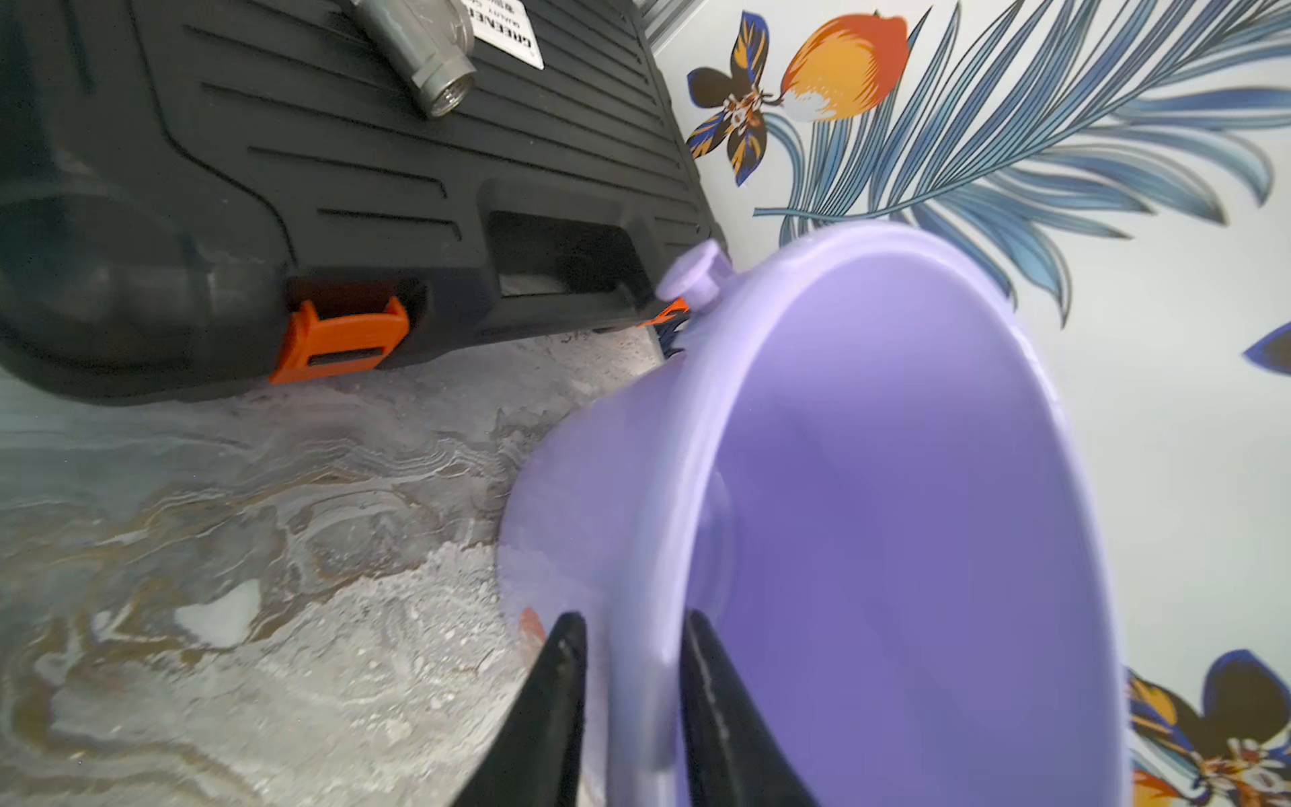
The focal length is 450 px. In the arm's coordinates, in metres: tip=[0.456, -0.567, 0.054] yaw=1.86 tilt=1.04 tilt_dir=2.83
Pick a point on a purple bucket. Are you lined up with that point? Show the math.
Purple bucket: pixel (827, 483)
Where the gripper would land, going straight down: (412, 595)
Offset right in the picture ~ 0.126 m
Offset up in the picture ~ 0.042 m
Picture right, in the arm's axes = (cos(yaw), sin(yaw)) = (cos(1.86), sin(1.86)) = (-0.285, 0.958)
Picture up, in the arm's axes = (-sin(yaw), cos(yaw)) = (-0.958, -0.285)
Move = offset right * picture right + offset up * picture up = 0.126 * (-0.285, 0.958) + 0.042 * (-0.958, -0.285) = (-0.076, 0.109) m
New position = tip + move = (0.456, -0.567) + (-0.076, 0.109) = (0.380, -0.458) m
Distance to move = sqrt((-0.076)**2 + 0.109**2) = 0.133 m
Lined up (within 0.02 m)? 0.133 >= 0.02, so no
